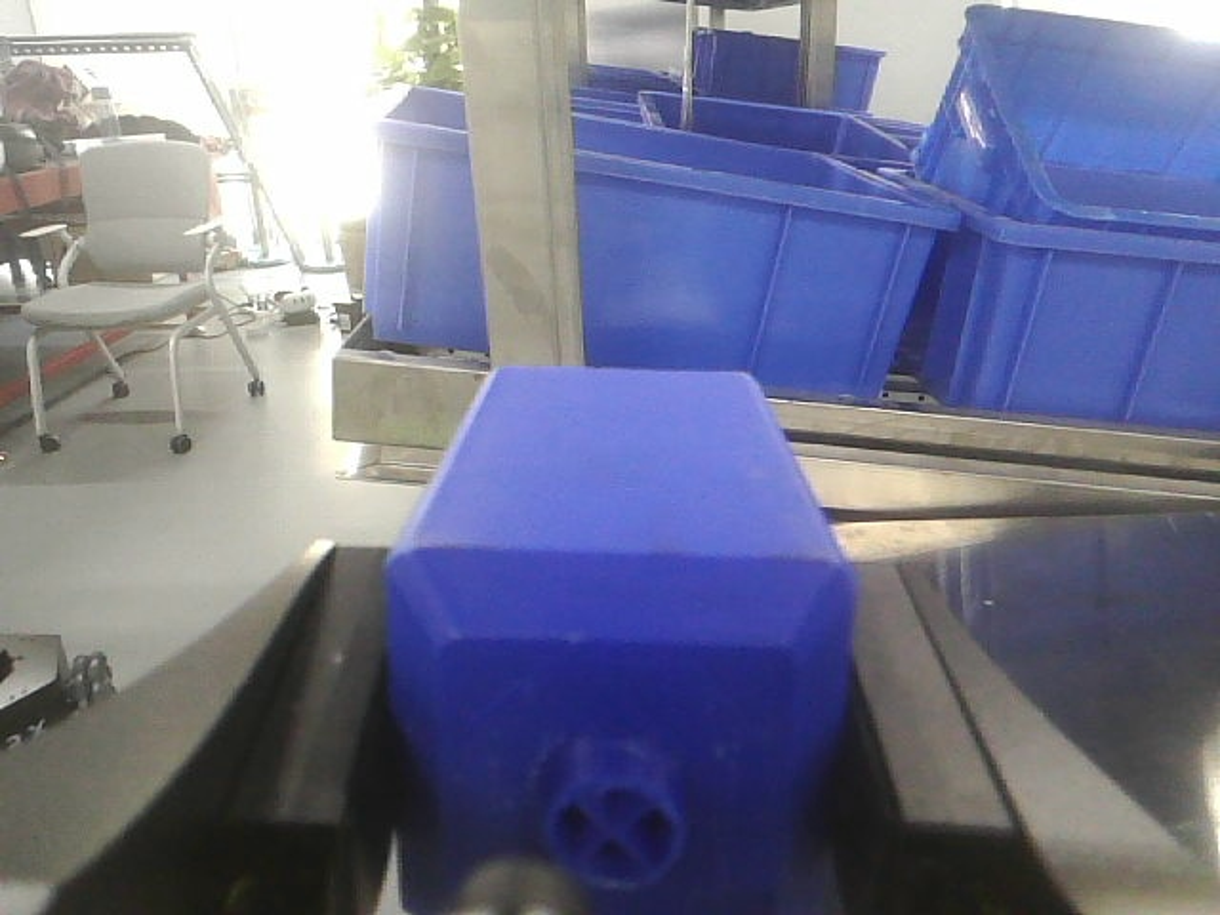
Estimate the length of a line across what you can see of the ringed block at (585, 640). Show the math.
Real size ≈ 4.1 cm
Opposite edges: (389, 640), (851, 640)
Apparent size = 851 − 389 = 462 px
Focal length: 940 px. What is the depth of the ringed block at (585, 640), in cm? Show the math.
Distance = focal length × real size / apparent size = 940 × 4.1 / 462 = 8.3 cm
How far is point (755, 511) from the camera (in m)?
0.09
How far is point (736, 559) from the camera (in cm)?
7.9
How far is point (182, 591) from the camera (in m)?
1.83
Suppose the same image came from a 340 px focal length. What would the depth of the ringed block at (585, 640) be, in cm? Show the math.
Distance = focal length × real size / apparent size = 340 × 4.1 / 462 = 3.0 cm
